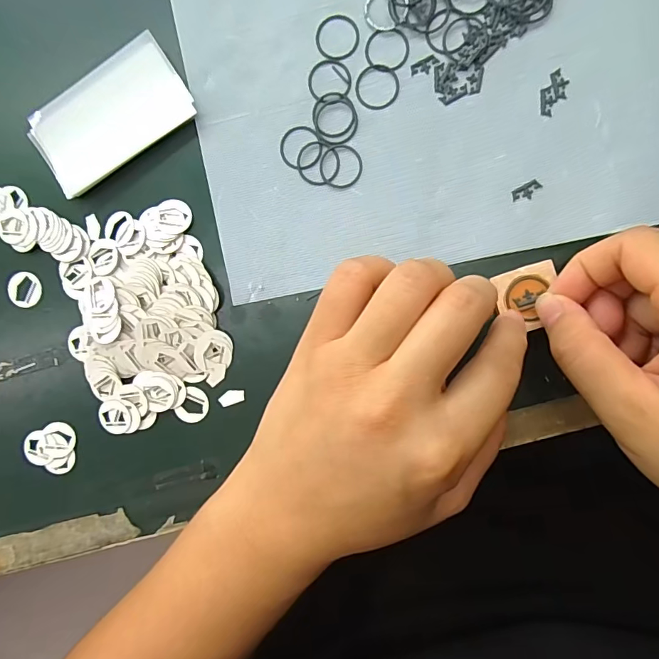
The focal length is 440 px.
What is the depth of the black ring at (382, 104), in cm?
21.0
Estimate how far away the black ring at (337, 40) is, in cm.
21.1
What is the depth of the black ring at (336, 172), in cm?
21.3
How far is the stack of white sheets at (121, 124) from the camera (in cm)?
21.8
